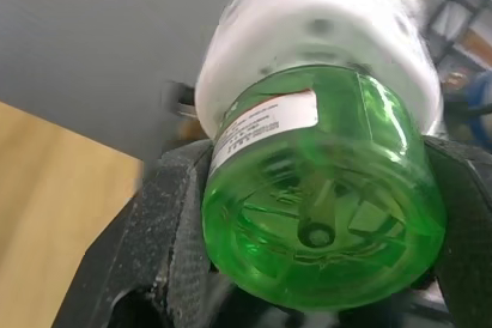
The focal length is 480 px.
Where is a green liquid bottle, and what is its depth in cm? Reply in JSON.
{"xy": [322, 211], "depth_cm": 8.2}
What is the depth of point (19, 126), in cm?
54.6
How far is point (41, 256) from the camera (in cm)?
40.6
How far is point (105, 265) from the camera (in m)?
0.063
